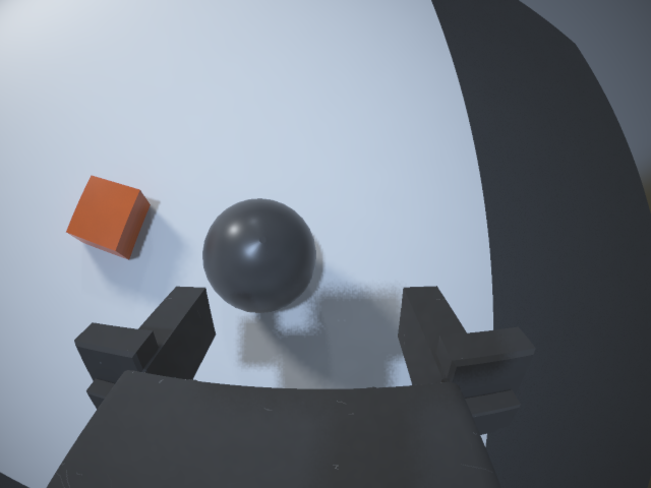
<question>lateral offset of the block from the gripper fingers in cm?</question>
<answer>13.3 to the left</answer>
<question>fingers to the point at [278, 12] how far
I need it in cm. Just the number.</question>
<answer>35.1</answer>
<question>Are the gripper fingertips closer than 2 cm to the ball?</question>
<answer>No.</answer>
